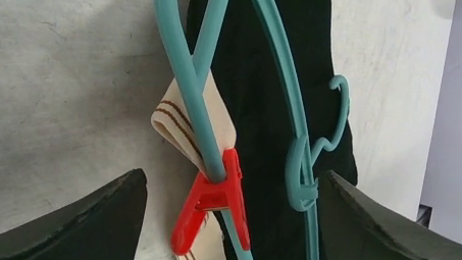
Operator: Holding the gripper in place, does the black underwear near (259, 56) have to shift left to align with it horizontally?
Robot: yes
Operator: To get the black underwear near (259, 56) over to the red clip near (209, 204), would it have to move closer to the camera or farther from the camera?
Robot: closer
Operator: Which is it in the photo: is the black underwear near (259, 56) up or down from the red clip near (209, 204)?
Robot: up
